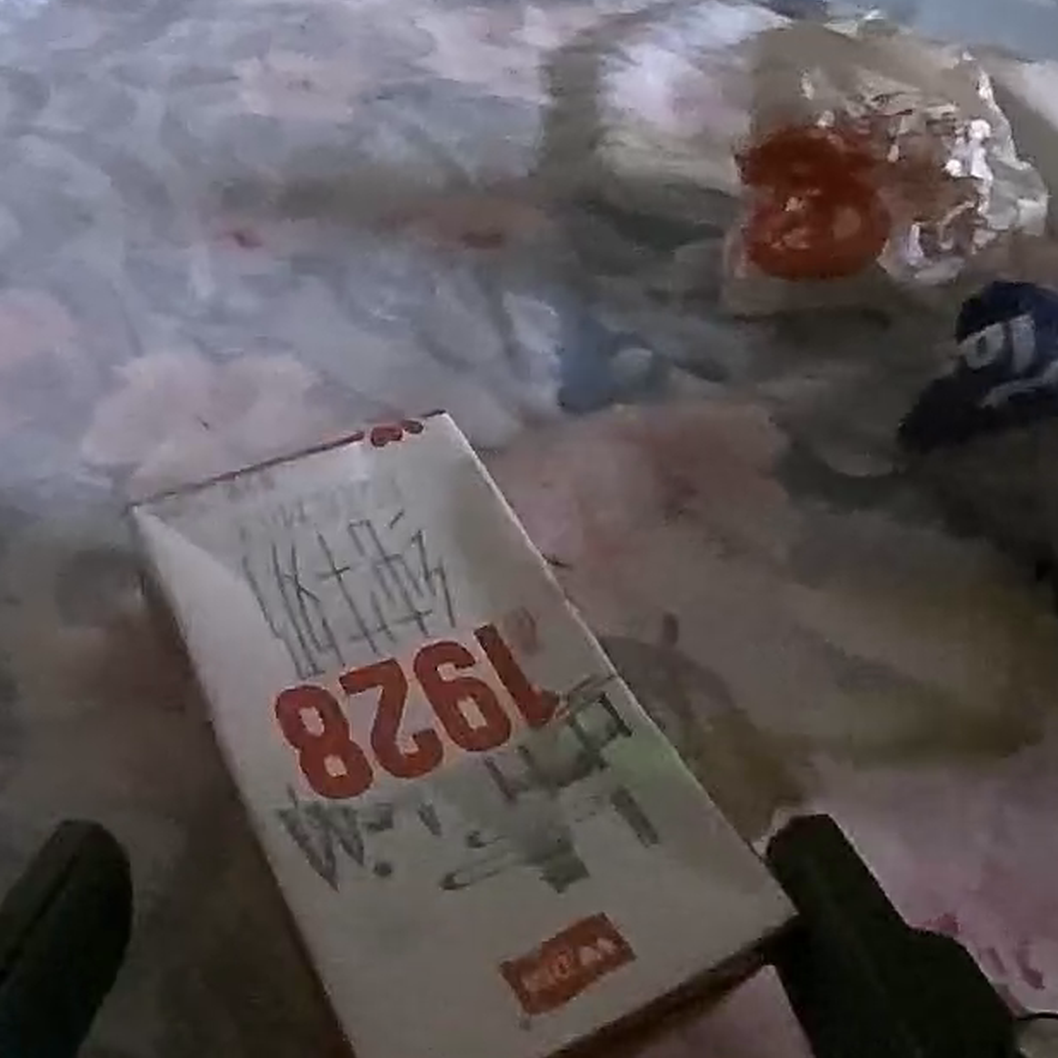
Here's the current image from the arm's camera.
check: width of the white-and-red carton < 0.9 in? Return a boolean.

False

